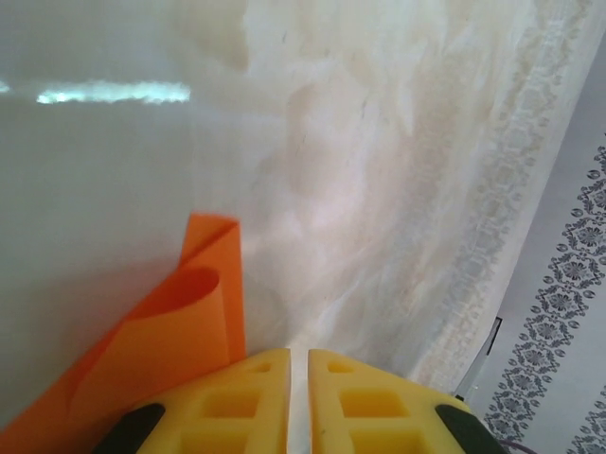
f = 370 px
**Question:** The spot at pixel (440, 64) or the curled paper at pixel (181, 341), which one's closer?
A) the spot at pixel (440, 64)
B) the curled paper at pixel (181, 341)
**Answer:** B

**Question:** how much deeper in the frame is the spot at pixel (537, 332) than the spot at pixel (431, 63)
A) 532mm
B) 957mm
**Answer:** A

**Question:** In this picture, how far from the camera is the spot at pixel (353, 253)?
A) 112mm
B) 174mm
**Answer:** A

**Question:** Of the spot at pixel (285, 120) and the spot at pixel (573, 359), which has the smaller depth?
A) the spot at pixel (285, 120)
B) the spot at pixel (573, 359)
**Answer:** A

**Question:** What's the 3D distance the curled paper at pixel (181, 341) to the spot at pixel (537, 332)?
A) 740mm
B) 349mm
C) 165mm
**Answer:** A

**Question:** Depth of the spot at pixel (419, 345) from the viewer?
A) 225mm
B) 155mm
**Answer:** A

**Question:** How far is the spot at pixel (285, 120) from the spot at pixel (353, 253)?
A) 31mm
B) 53mm
**Answer:** B

